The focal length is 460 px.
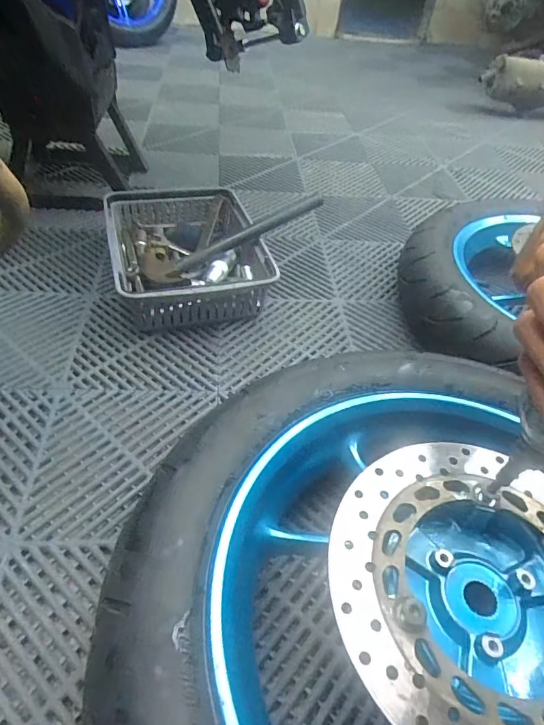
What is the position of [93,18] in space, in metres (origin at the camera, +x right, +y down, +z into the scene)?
(-0.337, -0.651, 0.865)

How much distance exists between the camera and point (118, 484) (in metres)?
0.497

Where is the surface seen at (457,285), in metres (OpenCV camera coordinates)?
(0.249, -0.104, 0.615)

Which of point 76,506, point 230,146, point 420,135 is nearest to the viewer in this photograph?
point 76,506

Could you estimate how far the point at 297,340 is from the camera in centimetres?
69.5

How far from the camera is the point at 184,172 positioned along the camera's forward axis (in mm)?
1103

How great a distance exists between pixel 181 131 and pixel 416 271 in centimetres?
89.0

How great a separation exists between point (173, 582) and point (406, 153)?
1298mm

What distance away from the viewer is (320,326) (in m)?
0.721

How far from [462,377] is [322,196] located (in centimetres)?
68.8

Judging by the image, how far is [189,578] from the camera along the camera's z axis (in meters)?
0.311

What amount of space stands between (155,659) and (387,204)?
0.996 meters

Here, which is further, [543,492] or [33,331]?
[33,331]

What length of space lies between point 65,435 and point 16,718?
26.5 cm

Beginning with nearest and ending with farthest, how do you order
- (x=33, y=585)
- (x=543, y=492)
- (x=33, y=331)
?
(x=543, y=492)
(x=33, y=585)
(x=33, y=331)

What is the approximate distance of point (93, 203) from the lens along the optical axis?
2.952 feet

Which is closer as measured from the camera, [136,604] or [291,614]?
[136,604]

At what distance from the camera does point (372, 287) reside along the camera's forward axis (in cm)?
80.5

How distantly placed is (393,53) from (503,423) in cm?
227.2

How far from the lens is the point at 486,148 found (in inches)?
53.55

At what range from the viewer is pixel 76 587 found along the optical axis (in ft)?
1.389

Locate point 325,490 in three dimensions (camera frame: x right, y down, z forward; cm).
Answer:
(5.9, 14.2, 50.5)

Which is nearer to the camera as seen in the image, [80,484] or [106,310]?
[80,484]
